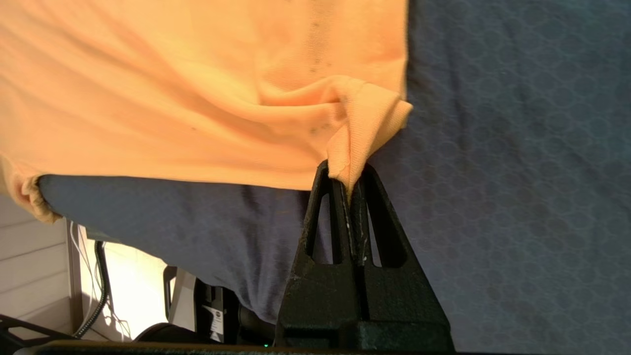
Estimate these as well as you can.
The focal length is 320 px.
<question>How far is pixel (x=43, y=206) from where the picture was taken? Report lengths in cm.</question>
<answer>36.0 centimetres</answer>
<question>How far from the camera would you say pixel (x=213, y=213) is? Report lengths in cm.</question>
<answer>22.0 centimetres</answer>
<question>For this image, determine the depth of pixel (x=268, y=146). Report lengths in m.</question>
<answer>0.166 metres</answer>
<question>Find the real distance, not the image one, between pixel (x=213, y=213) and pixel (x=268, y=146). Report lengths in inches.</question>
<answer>3.2 inches</answer>
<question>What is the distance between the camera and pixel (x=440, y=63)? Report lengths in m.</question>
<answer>0.133 metres</answer>
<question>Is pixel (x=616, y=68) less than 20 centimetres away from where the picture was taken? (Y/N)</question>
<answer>Y</answer>
